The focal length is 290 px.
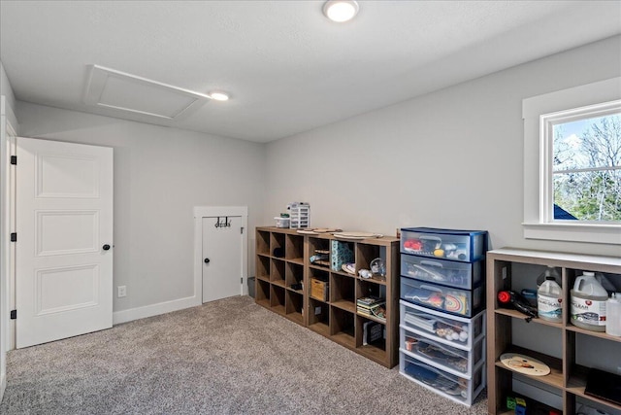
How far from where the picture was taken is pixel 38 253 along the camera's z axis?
111 inches

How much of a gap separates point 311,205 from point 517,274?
2314 mm

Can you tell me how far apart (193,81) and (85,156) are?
1.62 m

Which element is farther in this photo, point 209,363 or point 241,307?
point 241,307

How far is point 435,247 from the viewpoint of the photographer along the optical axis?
86.7 inches

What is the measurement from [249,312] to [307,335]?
97cm

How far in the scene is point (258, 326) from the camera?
325 cm

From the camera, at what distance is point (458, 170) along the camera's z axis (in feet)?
7.82

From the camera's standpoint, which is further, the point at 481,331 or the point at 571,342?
the point at 481,331

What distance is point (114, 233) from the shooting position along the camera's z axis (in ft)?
11.0

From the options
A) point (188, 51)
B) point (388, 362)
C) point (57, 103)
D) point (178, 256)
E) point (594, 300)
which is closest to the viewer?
point (594, 300)

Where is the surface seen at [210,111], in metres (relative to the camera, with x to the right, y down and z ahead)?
(-1.07, -1.02, 3.13)

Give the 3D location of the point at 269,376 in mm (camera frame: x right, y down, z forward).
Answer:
(-322, 1318, 2299)

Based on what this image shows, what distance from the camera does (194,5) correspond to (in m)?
1.49

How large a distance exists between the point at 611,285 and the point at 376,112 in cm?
219

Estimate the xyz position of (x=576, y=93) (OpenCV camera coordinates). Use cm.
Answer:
(166, -71, 184)

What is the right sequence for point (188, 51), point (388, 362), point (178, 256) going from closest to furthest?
point (188, 51) → point (388, 362) → point (178, 256)

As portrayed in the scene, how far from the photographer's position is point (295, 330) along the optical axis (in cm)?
313

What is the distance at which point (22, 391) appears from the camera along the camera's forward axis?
82.8 inches

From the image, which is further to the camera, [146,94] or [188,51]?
[146,94]

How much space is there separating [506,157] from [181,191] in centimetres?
354

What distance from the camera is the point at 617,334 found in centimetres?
149

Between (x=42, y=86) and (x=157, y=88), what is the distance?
93 centimetres
